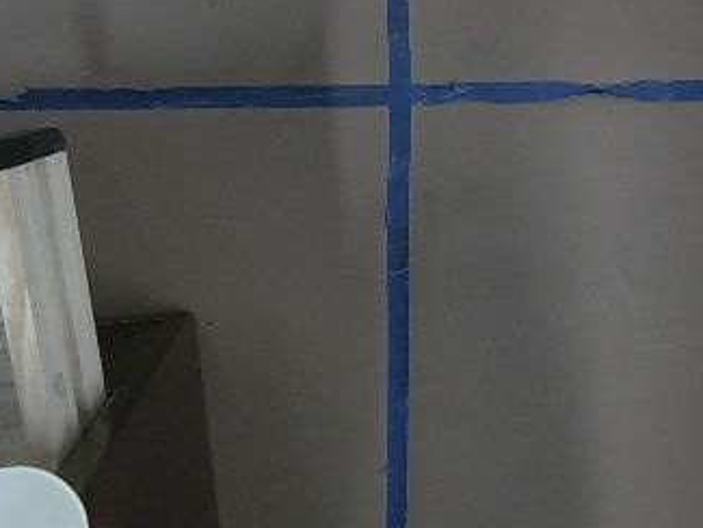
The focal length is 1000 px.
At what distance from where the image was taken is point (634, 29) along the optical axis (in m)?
0.46

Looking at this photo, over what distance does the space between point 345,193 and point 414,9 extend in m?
0.09

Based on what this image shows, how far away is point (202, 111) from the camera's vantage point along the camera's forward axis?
0.47 meters

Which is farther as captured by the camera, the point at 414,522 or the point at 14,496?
the point at 414,522

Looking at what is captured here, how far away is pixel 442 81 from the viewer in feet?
1.53

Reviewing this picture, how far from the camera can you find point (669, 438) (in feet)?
1.66

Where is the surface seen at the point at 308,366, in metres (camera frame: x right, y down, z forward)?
(-0.021, 0.050, 0.495)

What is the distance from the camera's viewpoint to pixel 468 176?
47.6 cm

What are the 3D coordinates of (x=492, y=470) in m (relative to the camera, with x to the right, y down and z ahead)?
(0.070, 0.103, 0.507)

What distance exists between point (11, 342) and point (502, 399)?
0.26 meters

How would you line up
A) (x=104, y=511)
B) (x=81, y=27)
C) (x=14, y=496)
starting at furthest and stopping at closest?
(x=81, y=27)
(x=104, y=511)
(x=14, y=496)

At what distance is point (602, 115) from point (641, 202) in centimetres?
4.6

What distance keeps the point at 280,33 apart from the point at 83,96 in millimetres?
97

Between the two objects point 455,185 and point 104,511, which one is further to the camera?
point 455,185

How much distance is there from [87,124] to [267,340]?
135 millimetres

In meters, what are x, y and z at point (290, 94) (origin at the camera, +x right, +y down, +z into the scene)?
(-0.028, -0.079, 0.467)

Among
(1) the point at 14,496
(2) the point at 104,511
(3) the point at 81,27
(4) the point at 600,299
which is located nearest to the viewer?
(1) the point at 14,496

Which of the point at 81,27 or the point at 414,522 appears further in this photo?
the point at 414,522

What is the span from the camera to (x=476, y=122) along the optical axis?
0.47 m

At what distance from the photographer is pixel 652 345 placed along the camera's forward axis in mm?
494

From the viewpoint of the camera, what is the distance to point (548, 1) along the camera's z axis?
1.507ft

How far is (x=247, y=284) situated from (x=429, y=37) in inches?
5.72

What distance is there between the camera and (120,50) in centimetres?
46.2
